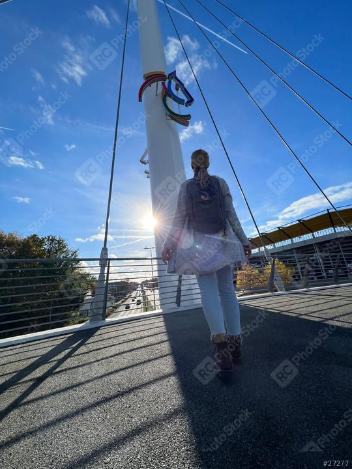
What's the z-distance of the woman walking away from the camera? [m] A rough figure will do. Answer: 1.8 m
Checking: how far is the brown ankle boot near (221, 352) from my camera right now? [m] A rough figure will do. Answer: 1.6 m
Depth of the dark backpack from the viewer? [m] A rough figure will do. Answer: 1.9 m
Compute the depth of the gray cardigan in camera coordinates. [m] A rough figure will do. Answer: 1.8 m
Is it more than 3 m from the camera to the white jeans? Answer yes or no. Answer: No
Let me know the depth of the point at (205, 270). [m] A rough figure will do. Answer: 1.8 m
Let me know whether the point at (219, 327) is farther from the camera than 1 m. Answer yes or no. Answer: Yes
